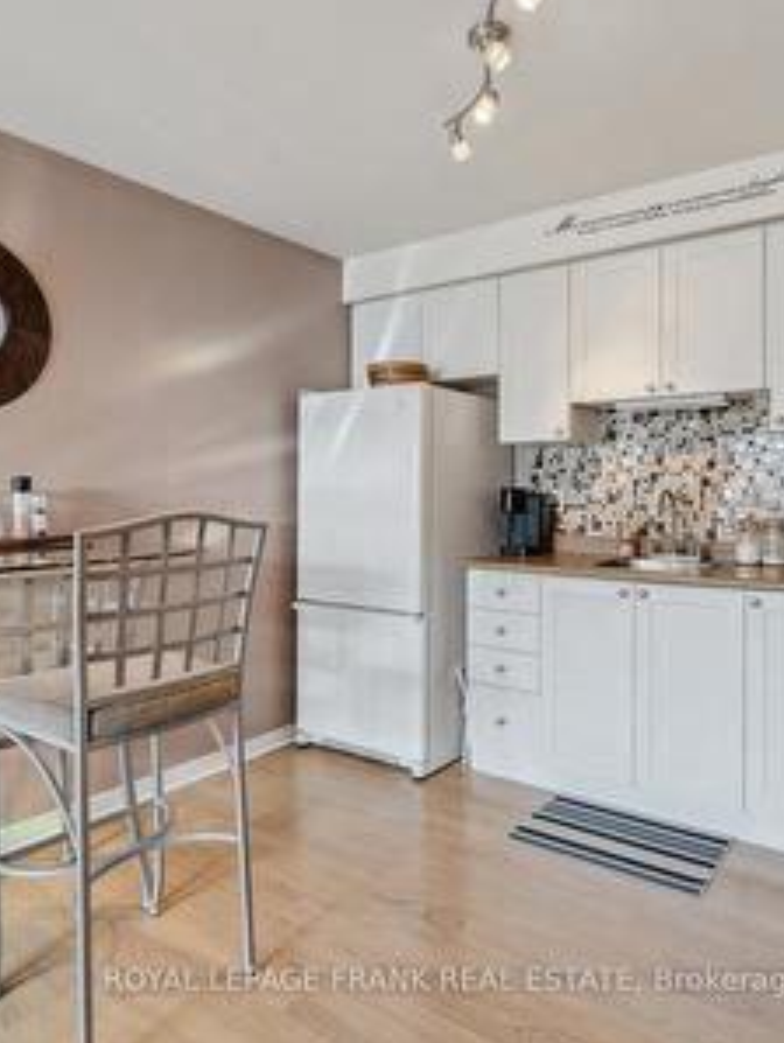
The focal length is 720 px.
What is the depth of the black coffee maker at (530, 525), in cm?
339.5
